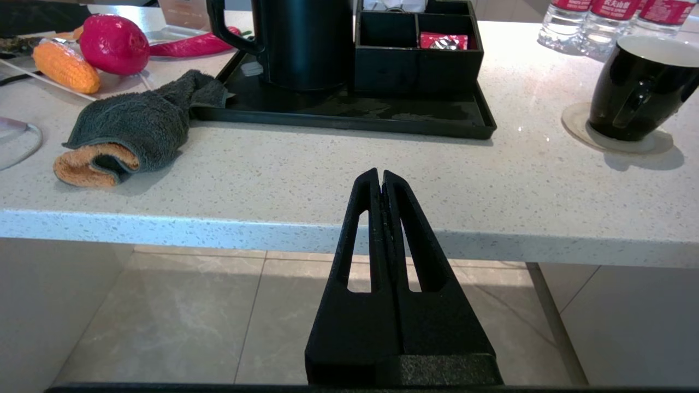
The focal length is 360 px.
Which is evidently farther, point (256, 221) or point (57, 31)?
point (57, 31)

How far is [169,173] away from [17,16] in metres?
0.652

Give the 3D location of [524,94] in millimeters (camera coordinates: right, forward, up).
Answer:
(253, 506, 153)

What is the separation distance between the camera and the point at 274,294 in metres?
1.271

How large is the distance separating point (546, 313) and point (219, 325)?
1.119 m

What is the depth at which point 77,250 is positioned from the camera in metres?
1.113

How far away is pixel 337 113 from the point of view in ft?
1.460

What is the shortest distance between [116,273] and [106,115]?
3.923 feet

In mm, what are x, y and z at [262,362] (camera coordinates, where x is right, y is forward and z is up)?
(-268, 1101, -505)

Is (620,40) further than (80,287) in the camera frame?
No

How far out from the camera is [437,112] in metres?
0.452

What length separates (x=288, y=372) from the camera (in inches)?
42.70

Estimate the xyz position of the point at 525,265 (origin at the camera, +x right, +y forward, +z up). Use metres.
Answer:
(0.680, 1.359, -0.248)

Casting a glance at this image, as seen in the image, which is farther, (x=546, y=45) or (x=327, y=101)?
(x=546, y=45)

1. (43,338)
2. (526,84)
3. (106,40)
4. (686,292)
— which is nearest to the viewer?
(106,40)

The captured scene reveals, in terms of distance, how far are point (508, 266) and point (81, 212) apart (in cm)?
135.9

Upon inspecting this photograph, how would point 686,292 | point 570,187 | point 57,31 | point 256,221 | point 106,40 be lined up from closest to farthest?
1. point 256,221
2. point 570,187
3. point 106,40
4. point 57,31
5. point 686,292

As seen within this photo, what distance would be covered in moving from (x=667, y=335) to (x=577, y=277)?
1.093 ft

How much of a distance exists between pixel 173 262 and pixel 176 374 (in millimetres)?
437

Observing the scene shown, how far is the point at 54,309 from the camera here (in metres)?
1.041

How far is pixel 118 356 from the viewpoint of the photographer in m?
1.110

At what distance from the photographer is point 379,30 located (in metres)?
0.508

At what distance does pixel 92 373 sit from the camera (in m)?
1.077
